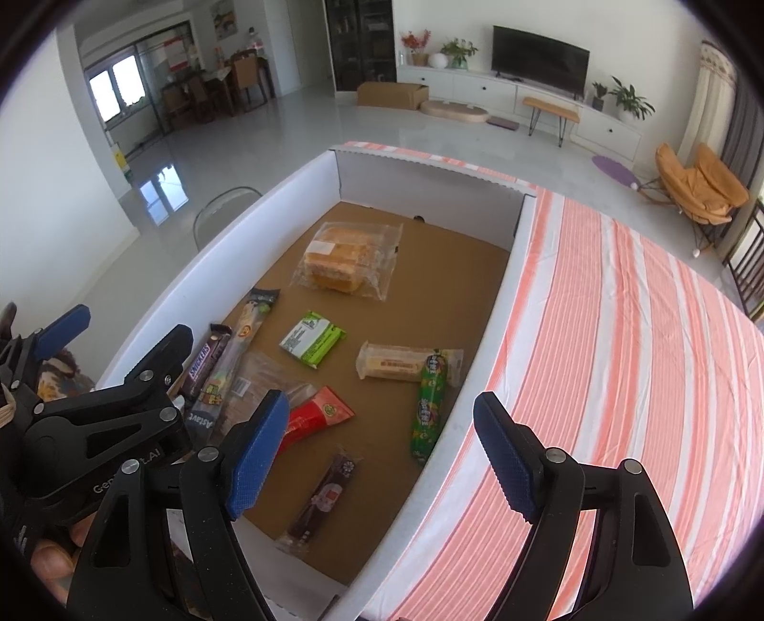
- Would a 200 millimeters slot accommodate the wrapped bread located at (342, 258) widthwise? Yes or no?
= yes
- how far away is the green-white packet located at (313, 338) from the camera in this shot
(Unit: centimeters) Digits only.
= 29.6
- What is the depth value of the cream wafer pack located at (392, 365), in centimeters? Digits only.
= 27.0
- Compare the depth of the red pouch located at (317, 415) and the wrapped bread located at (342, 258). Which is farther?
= wrapped bread
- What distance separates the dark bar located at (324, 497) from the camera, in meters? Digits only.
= 0.212
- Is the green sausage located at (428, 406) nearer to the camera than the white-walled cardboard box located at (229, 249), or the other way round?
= green sausage
